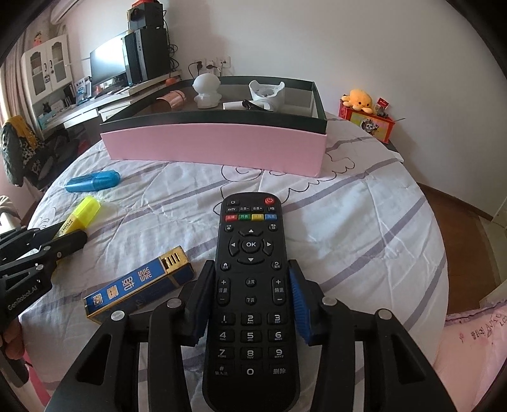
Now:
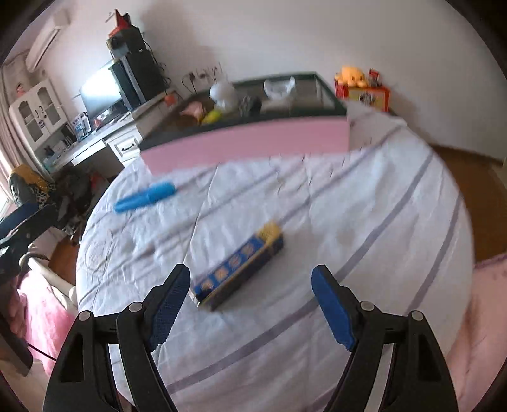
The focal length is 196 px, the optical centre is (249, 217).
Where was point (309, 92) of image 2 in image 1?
[301, 103]
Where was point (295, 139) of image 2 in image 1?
[255, 148]
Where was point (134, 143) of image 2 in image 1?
hidden
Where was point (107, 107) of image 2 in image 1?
[111, 76]
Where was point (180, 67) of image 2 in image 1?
[191, 53]
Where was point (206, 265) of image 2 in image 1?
[113, 274]
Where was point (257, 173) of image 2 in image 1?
[202, 180]
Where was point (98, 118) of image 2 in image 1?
[101, 86]
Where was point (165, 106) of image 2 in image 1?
[163, 89]
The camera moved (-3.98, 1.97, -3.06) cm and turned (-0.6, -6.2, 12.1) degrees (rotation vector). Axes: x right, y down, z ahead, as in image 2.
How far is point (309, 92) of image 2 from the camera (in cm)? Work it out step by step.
Same point in image 1: (301, 103)
Lens distortion: too large to triangulate
Depth by eye ~ 33.4 cm
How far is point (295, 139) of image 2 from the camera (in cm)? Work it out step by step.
Same point in image 1: (255, 148)
Lens distortion: too large to triangulate
Depth by eye ~ 20.1 cm
